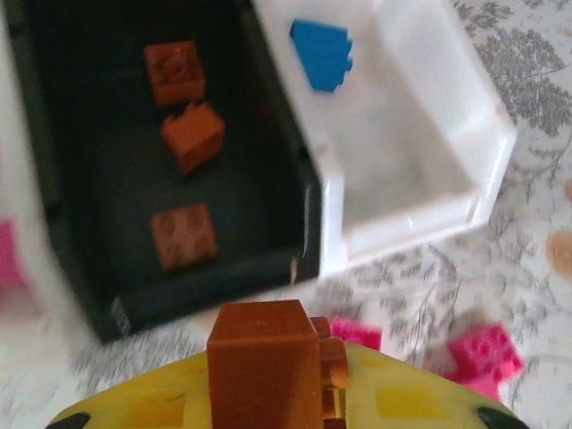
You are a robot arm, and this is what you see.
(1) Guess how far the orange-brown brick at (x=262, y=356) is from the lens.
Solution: 6.9 centimetres
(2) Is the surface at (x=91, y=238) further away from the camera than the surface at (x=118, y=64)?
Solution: no
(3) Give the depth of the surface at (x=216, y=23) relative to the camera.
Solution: 24.2 centimetres
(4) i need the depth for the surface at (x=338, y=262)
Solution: 22.4 centimetres
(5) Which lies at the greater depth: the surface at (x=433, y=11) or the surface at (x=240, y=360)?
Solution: the surface at (x=433, y=11)
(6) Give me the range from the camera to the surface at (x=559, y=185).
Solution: 32.3 centimetres
